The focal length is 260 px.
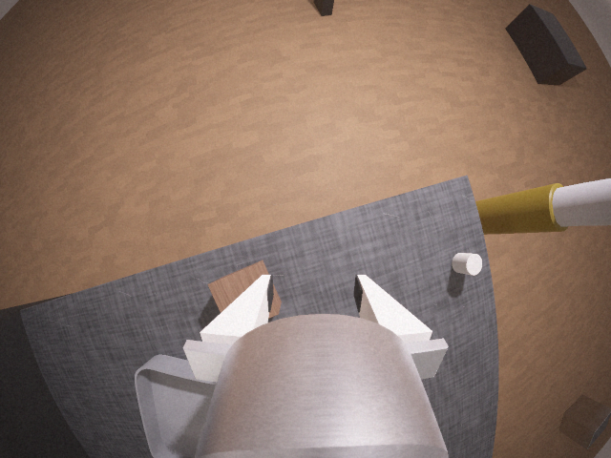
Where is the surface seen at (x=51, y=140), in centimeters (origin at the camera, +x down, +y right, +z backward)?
(-49.6, -143.0, -91.8)

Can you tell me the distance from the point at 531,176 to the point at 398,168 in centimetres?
82.2

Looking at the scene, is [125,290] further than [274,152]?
No

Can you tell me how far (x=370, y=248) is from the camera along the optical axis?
319 mm

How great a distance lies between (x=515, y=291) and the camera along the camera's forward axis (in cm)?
97.4

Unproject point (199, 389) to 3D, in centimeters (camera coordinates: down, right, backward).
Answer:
(22.6, -15.0, -30.0)

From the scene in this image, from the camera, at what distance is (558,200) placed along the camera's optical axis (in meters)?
0.30

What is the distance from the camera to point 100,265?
911mm

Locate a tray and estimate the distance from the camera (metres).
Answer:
[172,405], 0.297 metres

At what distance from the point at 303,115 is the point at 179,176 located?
54.0 centimetres

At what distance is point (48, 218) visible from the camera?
0.90m

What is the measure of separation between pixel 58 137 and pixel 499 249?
2.32m

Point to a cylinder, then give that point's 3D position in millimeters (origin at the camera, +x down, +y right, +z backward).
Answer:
[467, 263], at (44, 204, -287)

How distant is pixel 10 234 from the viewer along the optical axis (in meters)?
0.88

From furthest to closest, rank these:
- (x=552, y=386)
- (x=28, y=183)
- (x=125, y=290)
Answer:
(x=552, y=386)
(x=28, y=183)
(x=125, y=290)

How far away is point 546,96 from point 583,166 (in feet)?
1.81

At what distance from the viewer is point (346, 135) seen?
96.9 centimetres

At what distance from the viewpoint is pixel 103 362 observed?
0.976ft

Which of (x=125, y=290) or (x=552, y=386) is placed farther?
(x=552, y=386)

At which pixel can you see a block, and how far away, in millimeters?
(239, 284), 256 millimeters
